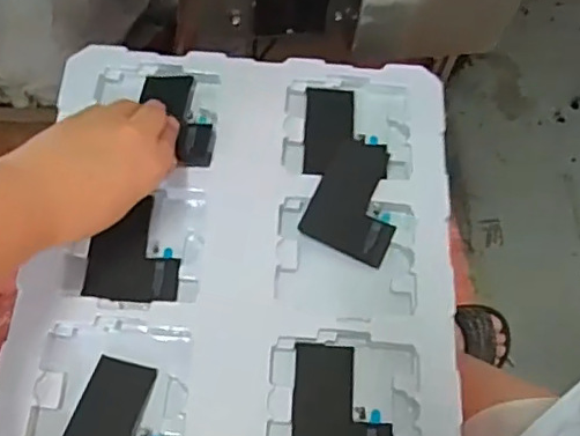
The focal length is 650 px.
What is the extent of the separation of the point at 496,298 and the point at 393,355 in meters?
0.73

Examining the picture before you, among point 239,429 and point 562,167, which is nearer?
point 239,429

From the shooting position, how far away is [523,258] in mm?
1120

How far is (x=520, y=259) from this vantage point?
1.12 meters

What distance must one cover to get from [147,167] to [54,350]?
128 mm

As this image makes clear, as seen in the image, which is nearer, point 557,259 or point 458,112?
point 557,259

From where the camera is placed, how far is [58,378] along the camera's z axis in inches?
15.20

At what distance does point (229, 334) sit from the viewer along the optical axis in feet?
1.31

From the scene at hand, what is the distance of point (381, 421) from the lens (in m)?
0.39

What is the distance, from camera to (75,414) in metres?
0.37

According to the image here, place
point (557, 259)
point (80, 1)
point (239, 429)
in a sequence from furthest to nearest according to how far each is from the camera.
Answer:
1. point (557, 259)
2. point (80, 1)
3. point (239, 429)

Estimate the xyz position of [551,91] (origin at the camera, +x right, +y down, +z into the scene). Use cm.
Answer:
(49.6, -23.8, 126.1)

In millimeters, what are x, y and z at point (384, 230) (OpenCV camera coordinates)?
(63, 9, 436)

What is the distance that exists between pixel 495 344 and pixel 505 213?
1.214ft

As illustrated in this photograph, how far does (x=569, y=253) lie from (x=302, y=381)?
87.2 centimetres

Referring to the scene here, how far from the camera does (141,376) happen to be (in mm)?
391

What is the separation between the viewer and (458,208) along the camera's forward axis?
1.16 meters

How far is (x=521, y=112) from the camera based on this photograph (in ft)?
4.10

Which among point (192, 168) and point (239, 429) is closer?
point (239, 429)

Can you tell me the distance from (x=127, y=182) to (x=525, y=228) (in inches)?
36.19

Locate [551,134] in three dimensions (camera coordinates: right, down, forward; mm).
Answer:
(487, -154, 1232)

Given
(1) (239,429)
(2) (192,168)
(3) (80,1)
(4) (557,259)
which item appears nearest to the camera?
(1) (239,429)

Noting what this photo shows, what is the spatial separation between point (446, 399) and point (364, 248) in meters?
0.11
